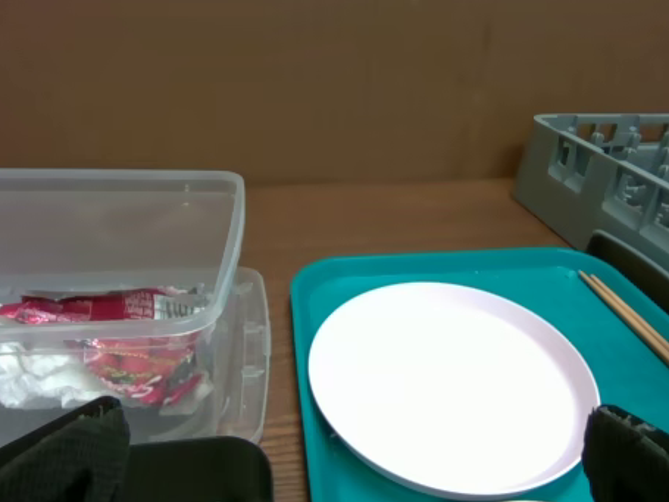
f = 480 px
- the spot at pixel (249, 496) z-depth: 239mm
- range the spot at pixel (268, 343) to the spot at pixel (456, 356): 137mm
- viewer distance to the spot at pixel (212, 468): 236mm
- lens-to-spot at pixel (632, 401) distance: 312mm
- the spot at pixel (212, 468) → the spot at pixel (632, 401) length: 274mm
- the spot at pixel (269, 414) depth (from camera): 300mm
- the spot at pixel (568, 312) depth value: 397mm
